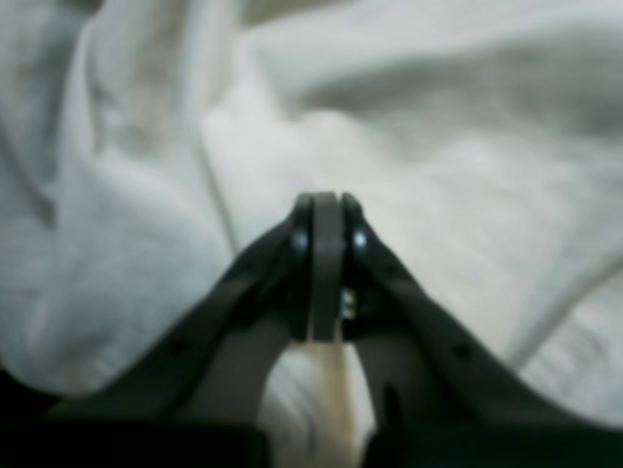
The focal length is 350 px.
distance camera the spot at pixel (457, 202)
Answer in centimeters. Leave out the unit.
12.2
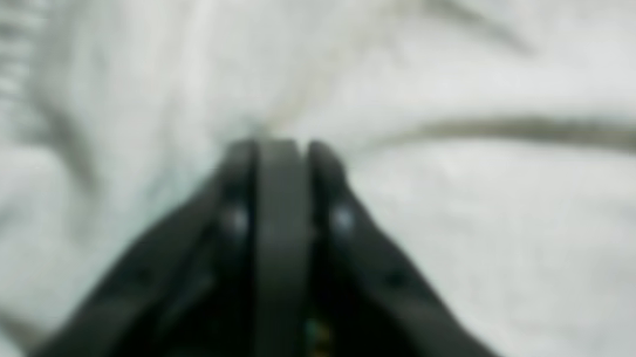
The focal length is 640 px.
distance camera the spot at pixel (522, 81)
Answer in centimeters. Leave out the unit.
15.3
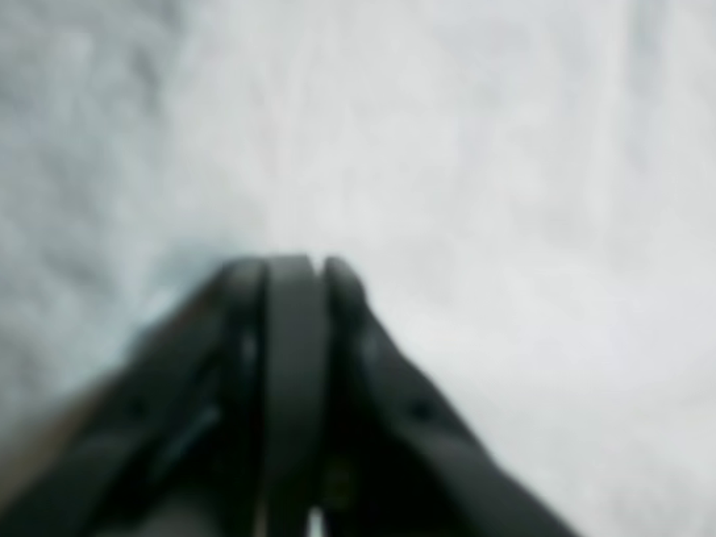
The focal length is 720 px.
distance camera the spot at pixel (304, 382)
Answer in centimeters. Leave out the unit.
9.7
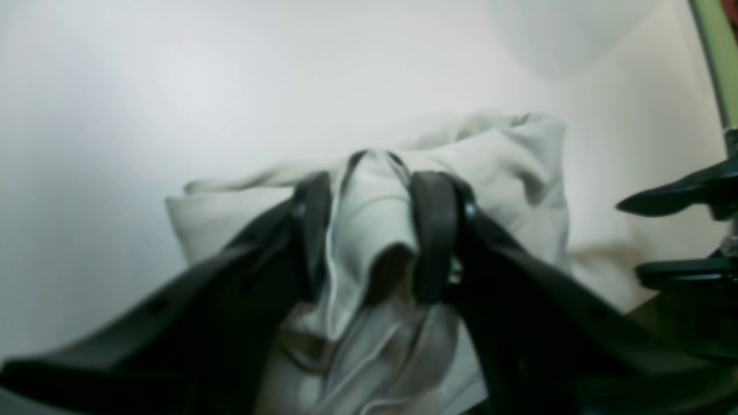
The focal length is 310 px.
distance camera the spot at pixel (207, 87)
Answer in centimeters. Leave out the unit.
15.3
